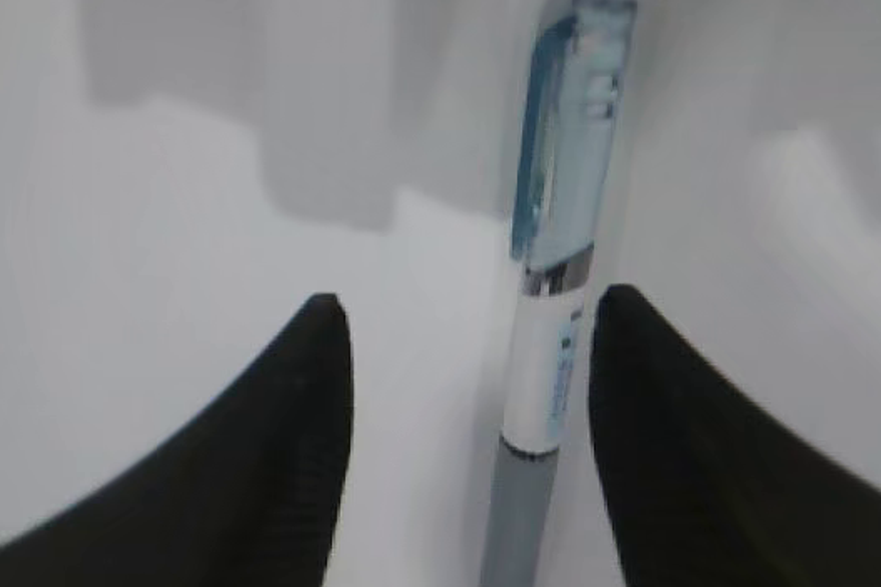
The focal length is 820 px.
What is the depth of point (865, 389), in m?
0.15
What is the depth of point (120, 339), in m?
0.16
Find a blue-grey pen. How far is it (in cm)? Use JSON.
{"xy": [583, 52], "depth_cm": 13.2}
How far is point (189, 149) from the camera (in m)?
0.15
